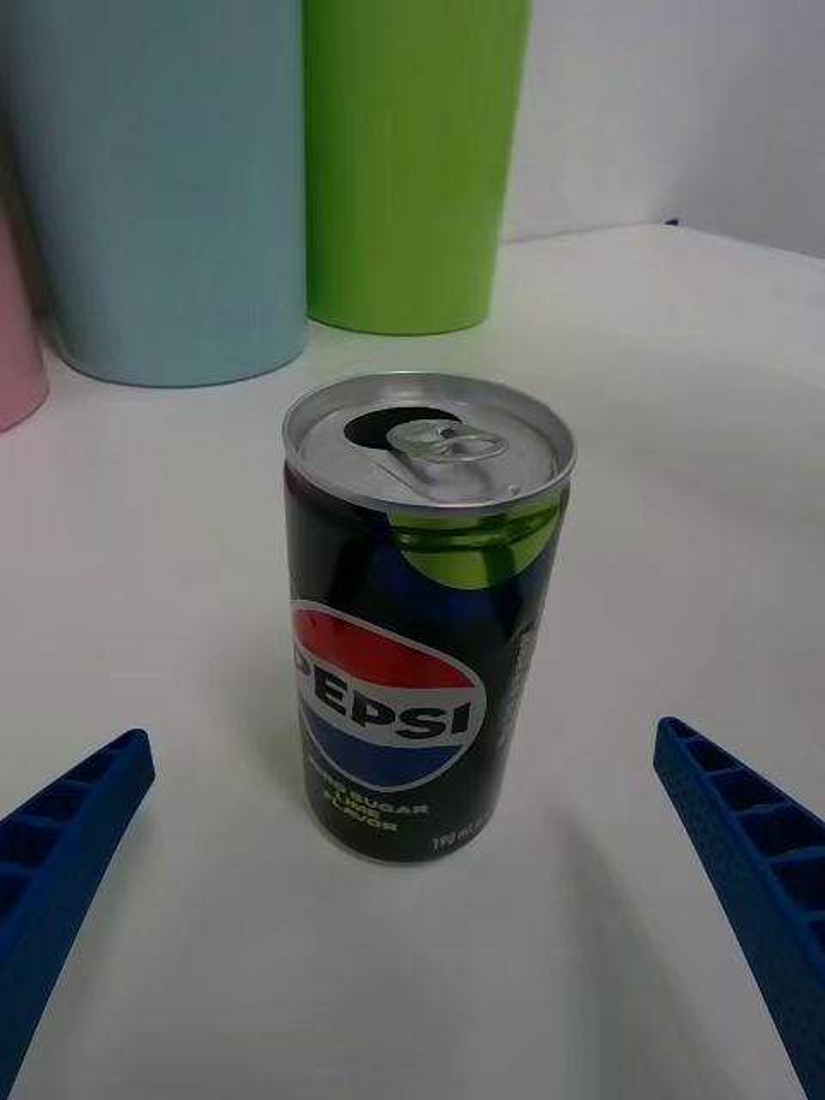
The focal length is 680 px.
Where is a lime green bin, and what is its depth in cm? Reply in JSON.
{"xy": [411, 134], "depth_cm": 39.2}
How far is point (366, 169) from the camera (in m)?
0.403
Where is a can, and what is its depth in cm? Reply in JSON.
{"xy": [421, 552], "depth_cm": 10.6}
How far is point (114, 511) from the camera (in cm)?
28.0
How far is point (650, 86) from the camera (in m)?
0.717
